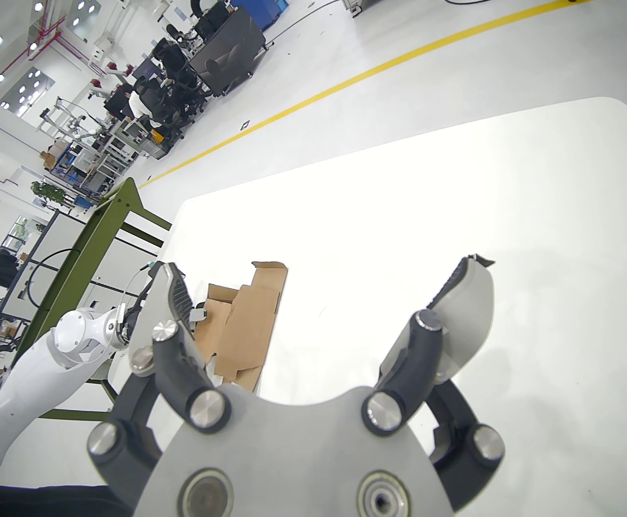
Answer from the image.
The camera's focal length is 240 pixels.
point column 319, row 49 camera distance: 234.8 centimeters
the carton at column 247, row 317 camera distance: 39.6 centimeters
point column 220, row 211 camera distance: 63.9 centimeters
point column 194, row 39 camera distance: 334.9 centimeters
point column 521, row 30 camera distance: 100.2 centimeters
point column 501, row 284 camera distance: 22.6 centimeters
